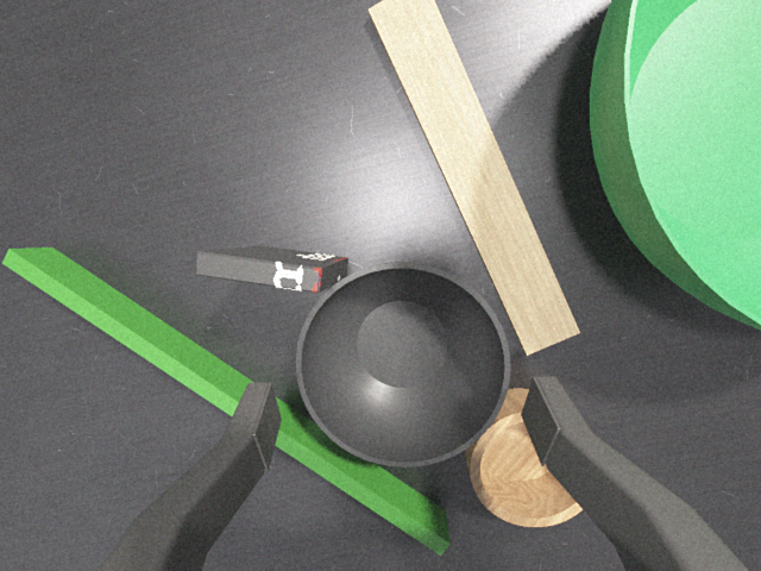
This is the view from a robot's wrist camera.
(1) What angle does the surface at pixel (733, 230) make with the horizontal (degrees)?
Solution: 0
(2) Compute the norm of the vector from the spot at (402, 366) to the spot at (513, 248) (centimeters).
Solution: 8
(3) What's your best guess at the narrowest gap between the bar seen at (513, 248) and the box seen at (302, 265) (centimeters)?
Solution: 6
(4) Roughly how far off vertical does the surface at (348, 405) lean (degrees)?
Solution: 35
